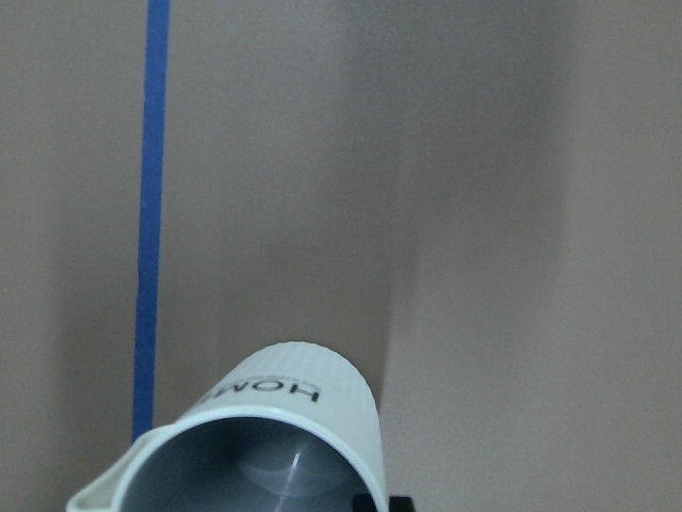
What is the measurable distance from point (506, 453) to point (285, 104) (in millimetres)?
196

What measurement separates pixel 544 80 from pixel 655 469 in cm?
19.2

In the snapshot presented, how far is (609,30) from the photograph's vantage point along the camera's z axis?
8.58 inches

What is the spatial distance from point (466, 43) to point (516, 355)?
145 millimetres

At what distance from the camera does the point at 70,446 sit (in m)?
0.24

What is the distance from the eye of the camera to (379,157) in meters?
0.23

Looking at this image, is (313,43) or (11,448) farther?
(11,448)

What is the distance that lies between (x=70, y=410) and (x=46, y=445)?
0.076 feet

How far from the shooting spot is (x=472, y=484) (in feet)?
0.79

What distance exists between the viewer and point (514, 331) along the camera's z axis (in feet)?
0.76

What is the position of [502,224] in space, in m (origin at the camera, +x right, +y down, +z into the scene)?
(0.074, -0.014, 0.228)

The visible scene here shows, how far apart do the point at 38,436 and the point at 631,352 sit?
0.29 metres

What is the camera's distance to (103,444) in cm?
24.3

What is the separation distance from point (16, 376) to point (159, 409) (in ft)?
0.24

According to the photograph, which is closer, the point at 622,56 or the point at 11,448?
the point at 622,56

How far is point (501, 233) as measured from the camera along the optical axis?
228mm

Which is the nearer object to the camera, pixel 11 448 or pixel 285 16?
pixel 285 16

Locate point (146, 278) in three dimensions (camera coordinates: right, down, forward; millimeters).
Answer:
(-93, 12, 234)

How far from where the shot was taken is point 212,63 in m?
0.22

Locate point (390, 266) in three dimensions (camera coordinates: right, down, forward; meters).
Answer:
(0.023, 0.005, 0.231)

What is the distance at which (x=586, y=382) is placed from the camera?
0.23 m
